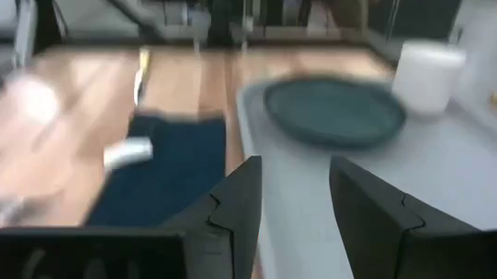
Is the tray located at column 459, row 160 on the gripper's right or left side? Right.
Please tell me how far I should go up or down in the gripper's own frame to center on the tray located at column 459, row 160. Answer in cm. 12.5cm down.
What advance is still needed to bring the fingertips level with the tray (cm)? 22.8cm.
